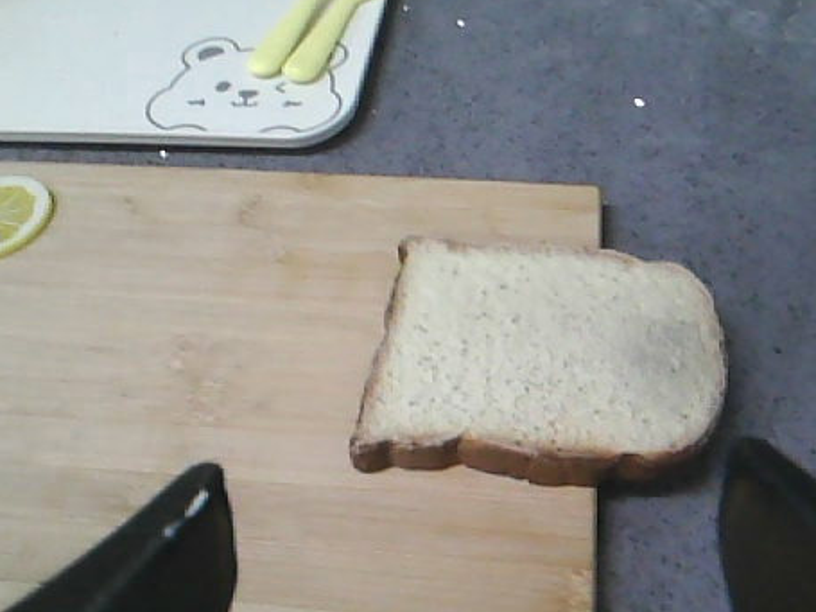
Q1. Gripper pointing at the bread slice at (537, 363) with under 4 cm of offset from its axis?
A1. no

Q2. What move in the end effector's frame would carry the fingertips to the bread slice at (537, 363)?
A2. 2.3 cm right, then 8.2 cm down, then 21.3 cm forward

